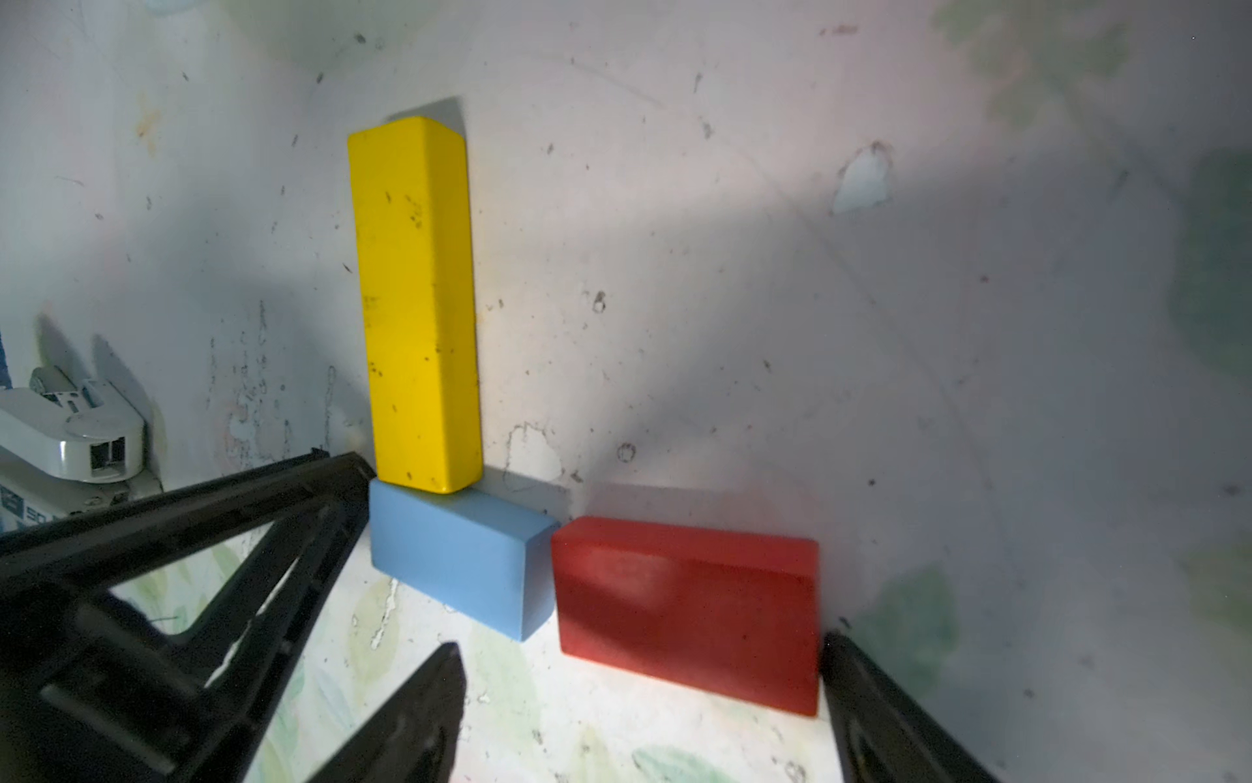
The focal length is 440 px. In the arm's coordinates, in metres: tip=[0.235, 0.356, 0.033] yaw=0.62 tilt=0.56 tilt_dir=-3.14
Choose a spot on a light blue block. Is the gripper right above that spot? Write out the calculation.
Light blue block: at (461, 560)
Spot straight below the gripper: (633, 649)
Error right in the image: about -0.052 m
Error up in the image: about 0.006 m
Image right, in the arm's axes = (cos(yaw), sin(yaw)) = (cos(0.62), sin(0.62)) = (0.814, 0.581)
Image up, in the arm's axes = (-sin(yaw), cos(yaw)) = (-0.581, 0.814)
Move = error right * image right + error up * image up = -0.052 * (0.814, 0.581) + 0.006 * (-0.581, 0.814) = (-0.046, -0.025) m
New position = tip + move = (0.235, 0.356) + (-0.046, -0.025) = (0.189, 0.331) m
Distance to move = sqrt((-0.046)^2 + (-0.025)^2) = 0.052 m
Lined up (within 0.02 m)? 0.052 >= 0.02, so no
